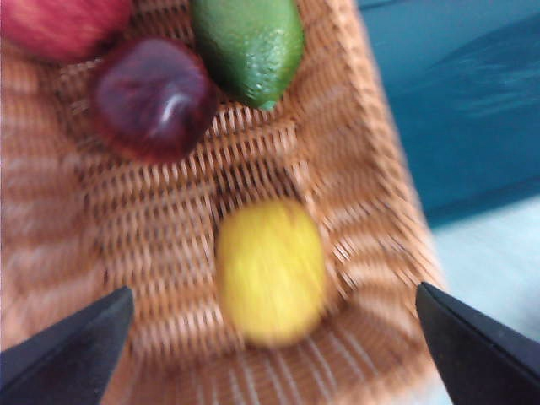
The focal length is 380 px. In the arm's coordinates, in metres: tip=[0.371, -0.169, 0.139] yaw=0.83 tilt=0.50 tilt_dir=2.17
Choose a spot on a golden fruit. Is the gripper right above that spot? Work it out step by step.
Golden fruit: at (272, 272)
Spot straight below the gripper: (264, 281)
Offset right in the picture ~ 0.003 m
Offset up in the picture ~ 0.004 m
Picture right, in the arm's axes = (cos(yaw), sin(yaw)) = (cos(0.83), sin(0.83)) = (0.675, 0.738)
Picture up, in the arm's axes = (-sin(yaw), cos(yaw)) = (-0.738, 0.675)
Move = offset right * picture right + offset up * picture up = 0.003 * (0.675, 0.738) + 0.004 * (-0.738, 0.675) = (-0.001, 0.005) m
New position = tip + move = (0.371, -0.169) + (-0.001, 0.005) = (0.370, -0.164) m
Distance to move = sqrt((-0.001)**2 + 0.005**2) = 0.005 m
Lined up (within 0.02 m)? 0.005 < 0.02, so yes
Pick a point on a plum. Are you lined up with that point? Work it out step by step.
Plum: at (152, 96)
Spot straight below the gripper: (264, 281)
Offset right in the picture ~ -0.049 m
Offset up in the picture ~ 0.081 m
Picture right, in the arm's axes = (cos(yaw), sin(yaw)) = (cos(0.83), sin(0.83)) = (0.675, 0.738)
Picture up, in the arm's axes = (-sin(yaw), cos(yaw)) = (-0.738, 0.675)
Move = offset right * picture right + offset up * picture up = -0.049 * (0.675, 0.738) + 0.081 * (-0.738, 0.675) = (-0.093, 0.019) m
New position = tip + move = (0.371, -0.169) + (-0.093, 0.019) = (0.278, -0.150) m
Distance to move = sqrt((-0.093)**2 + 0.019**2) = 0.095 m
Lined up (within 0.02 m)? 0.095 >= 0.02, so no
